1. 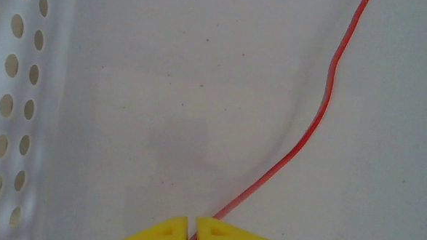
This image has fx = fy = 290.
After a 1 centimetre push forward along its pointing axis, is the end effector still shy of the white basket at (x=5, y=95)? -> Yep
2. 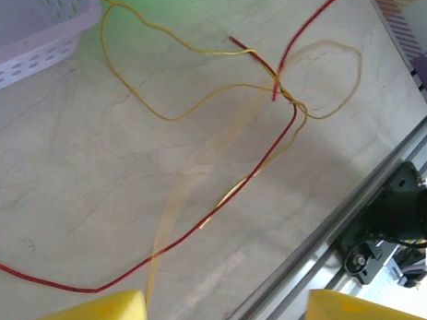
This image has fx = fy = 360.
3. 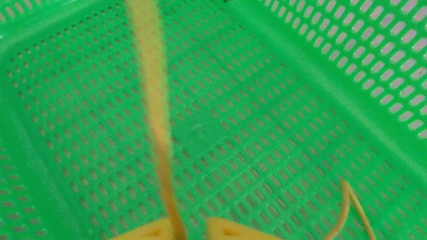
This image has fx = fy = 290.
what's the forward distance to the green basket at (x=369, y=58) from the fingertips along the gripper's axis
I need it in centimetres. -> Roughly 10.6 centimetres
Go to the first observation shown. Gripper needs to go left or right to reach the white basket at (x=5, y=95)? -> Left
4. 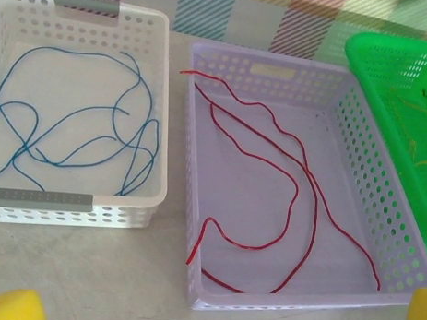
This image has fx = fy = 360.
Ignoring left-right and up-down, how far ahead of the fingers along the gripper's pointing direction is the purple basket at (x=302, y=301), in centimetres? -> Roughly 16.8 centimetres
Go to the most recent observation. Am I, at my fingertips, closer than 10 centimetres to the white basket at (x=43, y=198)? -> Nope
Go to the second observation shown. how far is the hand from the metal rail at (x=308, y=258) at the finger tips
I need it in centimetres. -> Roughly 34.7 centimetres
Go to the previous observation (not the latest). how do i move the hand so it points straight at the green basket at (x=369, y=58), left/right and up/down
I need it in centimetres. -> 11.0 centimetres to the right and 3.3 centimetres up
